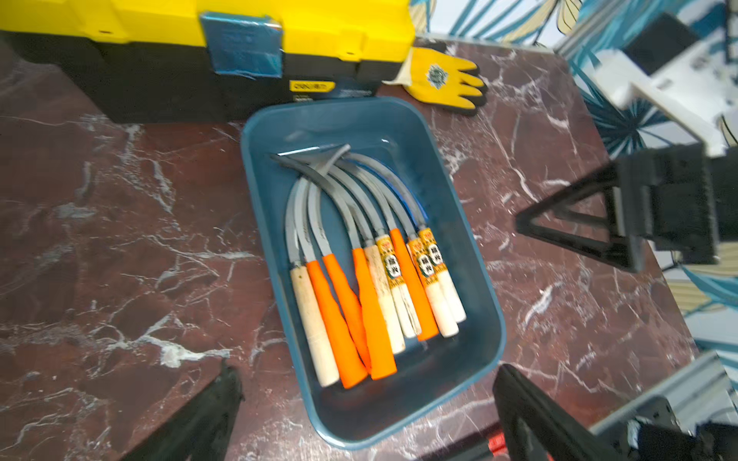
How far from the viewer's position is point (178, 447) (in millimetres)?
64

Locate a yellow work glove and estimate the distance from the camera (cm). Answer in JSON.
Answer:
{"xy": [442, 79], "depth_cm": 47.9}

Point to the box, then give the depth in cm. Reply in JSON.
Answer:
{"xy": [360, 123], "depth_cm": 37.9}

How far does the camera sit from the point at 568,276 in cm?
47.0

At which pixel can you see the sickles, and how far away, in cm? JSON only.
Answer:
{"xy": [371, 279], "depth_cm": 33.5}

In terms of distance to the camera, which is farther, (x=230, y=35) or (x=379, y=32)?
(x=379, y=32)

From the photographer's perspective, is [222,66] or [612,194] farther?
[222,66]

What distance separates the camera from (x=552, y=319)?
0.43 m

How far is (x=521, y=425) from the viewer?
80mm

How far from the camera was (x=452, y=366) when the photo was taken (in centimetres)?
31.7

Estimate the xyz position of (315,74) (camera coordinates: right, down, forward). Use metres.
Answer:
(-0.060, -0.166, 0.295)

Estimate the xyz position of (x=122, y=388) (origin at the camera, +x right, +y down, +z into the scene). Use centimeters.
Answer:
(-24.1, 14.7, 25.3)

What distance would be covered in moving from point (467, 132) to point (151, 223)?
51.0 cm

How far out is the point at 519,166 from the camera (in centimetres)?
51.0

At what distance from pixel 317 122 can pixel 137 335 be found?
0.999 feet

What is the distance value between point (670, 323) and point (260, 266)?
0.78 metres

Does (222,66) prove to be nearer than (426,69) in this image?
Yes

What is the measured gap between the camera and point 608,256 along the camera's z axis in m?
0.16

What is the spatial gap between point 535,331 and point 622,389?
19.1cm

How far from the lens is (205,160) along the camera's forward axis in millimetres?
335
